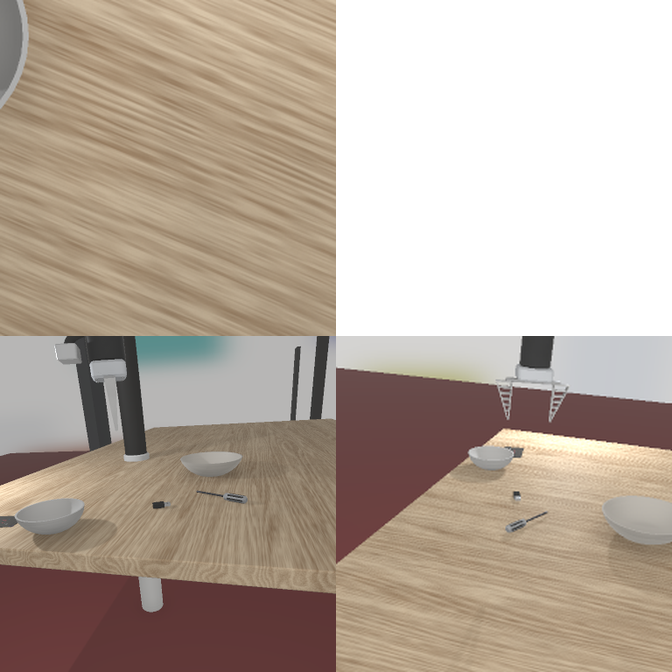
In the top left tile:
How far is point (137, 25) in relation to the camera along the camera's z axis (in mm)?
262

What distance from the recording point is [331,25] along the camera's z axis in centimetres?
28.5

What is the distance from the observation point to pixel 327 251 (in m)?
0.288

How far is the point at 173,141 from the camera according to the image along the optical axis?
10.58 inches

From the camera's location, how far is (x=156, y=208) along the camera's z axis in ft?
0.879

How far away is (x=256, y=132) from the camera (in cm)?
27.8
